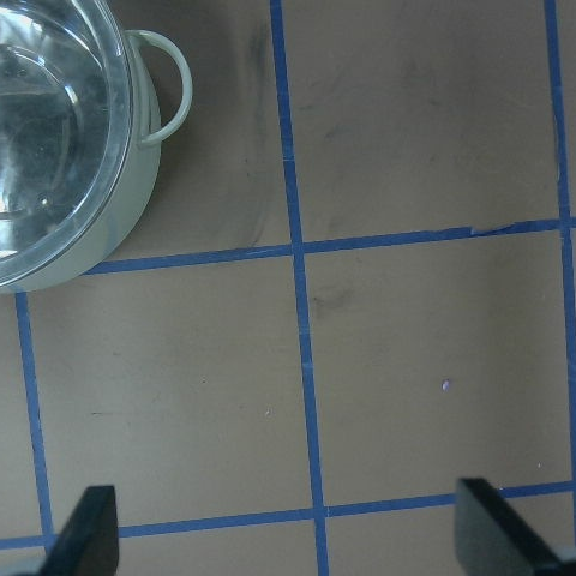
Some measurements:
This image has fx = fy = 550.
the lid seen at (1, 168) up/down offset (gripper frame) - up 122 millimeters
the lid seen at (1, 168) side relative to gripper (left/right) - left
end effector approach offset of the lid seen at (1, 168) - 255 millimeters
